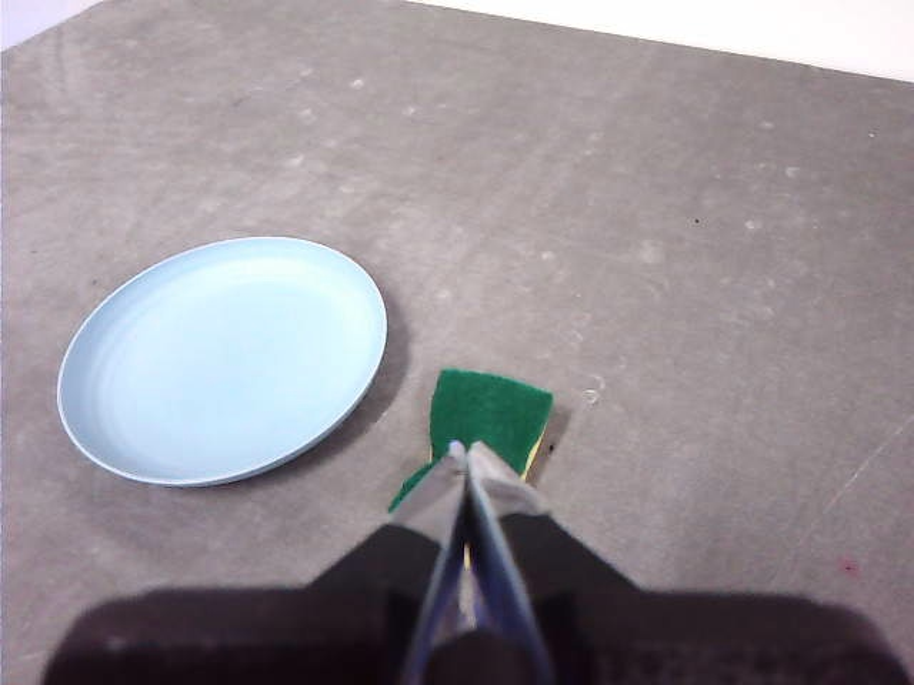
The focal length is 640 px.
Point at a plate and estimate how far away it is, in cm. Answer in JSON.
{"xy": [230, 356], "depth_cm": 42.5}
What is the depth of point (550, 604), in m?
0.068
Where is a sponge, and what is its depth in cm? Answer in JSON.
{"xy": [496, 410], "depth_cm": 34.9}
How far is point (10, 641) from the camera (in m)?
0.316
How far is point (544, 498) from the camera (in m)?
0.354
